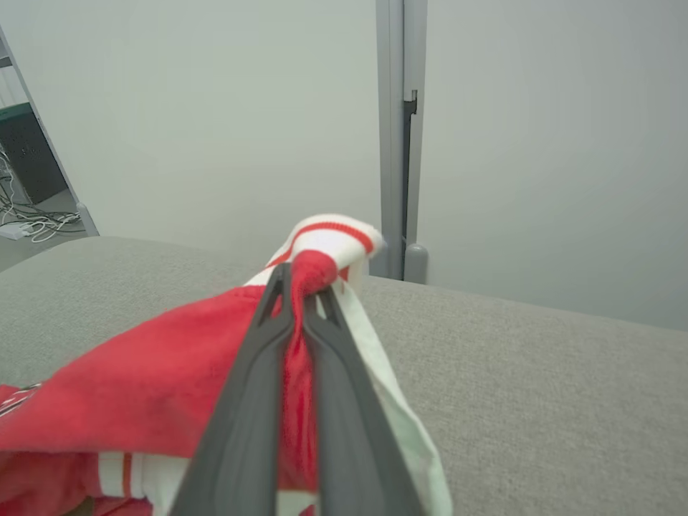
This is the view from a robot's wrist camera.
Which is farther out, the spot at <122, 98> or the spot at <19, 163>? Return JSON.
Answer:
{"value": "spot at <19, 163>"}
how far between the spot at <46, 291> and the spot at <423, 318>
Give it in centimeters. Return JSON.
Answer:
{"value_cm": 43.7}
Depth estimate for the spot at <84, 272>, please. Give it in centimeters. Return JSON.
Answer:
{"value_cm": 41.3}
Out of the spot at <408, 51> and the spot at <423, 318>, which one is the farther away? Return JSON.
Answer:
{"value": "spot at <408, 51>"}
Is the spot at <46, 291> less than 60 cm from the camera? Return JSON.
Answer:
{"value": true}
